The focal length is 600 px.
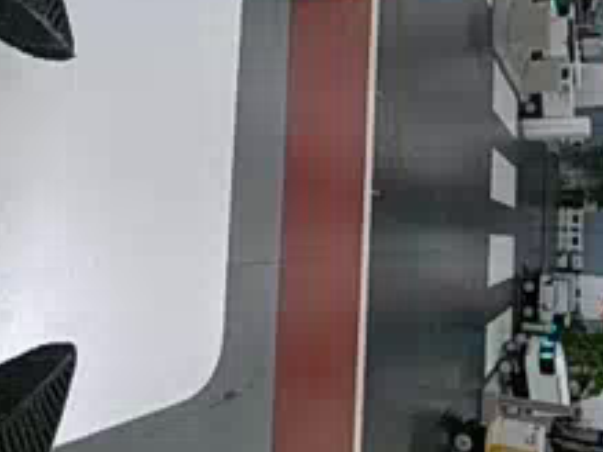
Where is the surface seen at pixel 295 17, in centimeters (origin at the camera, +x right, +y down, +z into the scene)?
(-2.2, -81.8, 231.2)

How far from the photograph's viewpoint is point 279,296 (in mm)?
2276

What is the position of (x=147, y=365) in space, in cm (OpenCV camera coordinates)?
(-9.3, 8.4, 36.5)

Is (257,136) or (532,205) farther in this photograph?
(532,205)

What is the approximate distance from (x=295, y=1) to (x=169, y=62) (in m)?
2.09

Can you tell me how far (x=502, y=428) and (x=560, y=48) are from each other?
5020 millimetres

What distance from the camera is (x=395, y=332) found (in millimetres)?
3570

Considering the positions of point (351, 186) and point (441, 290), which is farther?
point (441, 290)

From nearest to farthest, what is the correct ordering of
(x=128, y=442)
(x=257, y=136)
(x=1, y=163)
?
(x=1, y=163) < (x=128, y=442) < (x=257, y=136)

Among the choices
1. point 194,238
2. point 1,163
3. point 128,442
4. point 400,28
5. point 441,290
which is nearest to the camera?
point 1,163

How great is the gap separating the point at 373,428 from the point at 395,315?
2.143 ft

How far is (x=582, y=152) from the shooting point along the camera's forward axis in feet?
46.09

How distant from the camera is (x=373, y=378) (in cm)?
326.1

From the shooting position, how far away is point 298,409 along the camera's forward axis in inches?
97.16

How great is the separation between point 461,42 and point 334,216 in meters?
2.88

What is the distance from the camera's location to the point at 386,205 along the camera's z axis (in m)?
3.36

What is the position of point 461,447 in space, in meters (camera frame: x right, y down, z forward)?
(1.277, 1.770, 4.839)

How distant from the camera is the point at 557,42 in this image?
24.293 feet

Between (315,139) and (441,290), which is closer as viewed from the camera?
(315,139)

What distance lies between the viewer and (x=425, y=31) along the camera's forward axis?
397.9cm

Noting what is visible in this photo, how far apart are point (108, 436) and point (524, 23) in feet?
21.10

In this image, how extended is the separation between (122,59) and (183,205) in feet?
0.33

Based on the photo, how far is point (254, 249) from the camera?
6.806 ft
